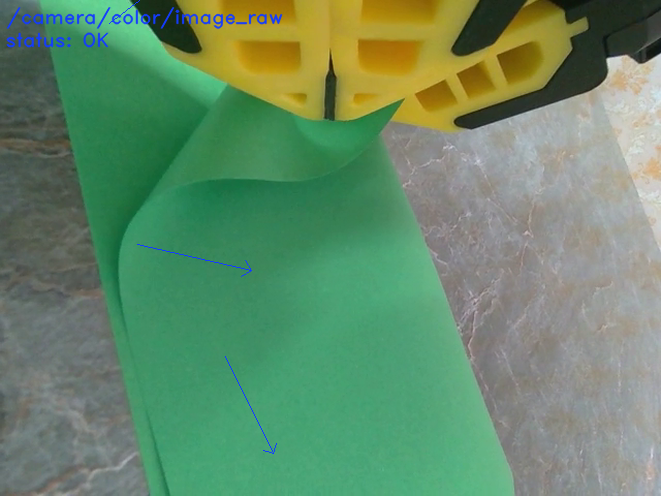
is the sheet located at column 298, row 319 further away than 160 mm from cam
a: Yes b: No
b: No
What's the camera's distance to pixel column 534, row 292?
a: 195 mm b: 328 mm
a: 195 mm
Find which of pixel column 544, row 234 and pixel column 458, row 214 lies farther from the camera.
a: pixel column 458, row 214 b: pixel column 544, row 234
b: pixel column 544, row 234
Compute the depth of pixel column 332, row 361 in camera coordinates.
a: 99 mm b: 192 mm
a: 99 mm
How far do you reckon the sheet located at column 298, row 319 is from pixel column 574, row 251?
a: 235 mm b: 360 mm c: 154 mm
a: 235 mm
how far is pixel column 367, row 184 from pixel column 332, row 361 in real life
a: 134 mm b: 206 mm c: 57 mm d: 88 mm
c: 57 mm
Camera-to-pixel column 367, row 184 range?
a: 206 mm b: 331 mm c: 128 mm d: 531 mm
c: 128 mm
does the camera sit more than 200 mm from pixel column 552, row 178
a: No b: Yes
b: Yes
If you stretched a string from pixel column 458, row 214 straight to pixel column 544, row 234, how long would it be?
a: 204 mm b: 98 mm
b: 98 mm
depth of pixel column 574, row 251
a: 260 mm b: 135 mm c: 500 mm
a: 260 mm
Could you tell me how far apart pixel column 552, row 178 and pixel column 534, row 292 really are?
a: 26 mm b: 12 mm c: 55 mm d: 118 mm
d: 118 mm
